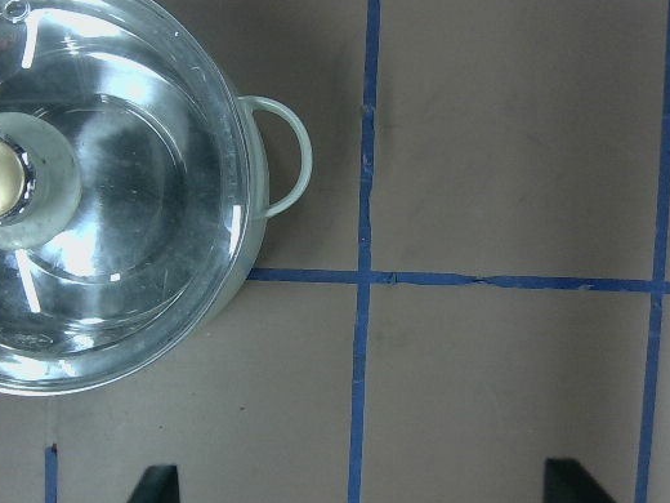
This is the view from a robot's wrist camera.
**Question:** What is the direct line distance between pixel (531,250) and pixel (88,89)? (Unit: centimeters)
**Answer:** 35.4 cm

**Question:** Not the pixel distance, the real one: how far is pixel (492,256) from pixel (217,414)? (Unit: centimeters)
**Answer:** 25.5 cm

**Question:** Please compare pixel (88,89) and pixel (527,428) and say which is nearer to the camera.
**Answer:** pixel (88,89)

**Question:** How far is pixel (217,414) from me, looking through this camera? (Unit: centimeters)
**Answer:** 47.7 cm

